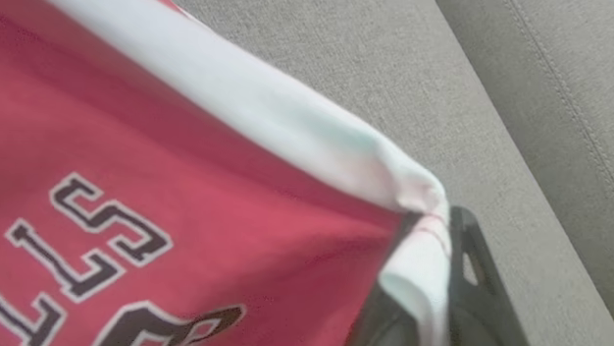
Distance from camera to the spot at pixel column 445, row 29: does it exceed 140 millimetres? yes
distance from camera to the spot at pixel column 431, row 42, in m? That's 0.296 metres.
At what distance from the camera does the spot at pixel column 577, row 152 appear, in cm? It's roughly 38.6 centimetres from the lens.
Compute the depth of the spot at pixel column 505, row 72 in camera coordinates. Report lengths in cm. The depth is 40.9 centimetres.
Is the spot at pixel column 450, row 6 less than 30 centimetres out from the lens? no
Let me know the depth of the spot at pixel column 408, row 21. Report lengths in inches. 11.5 inches or so.
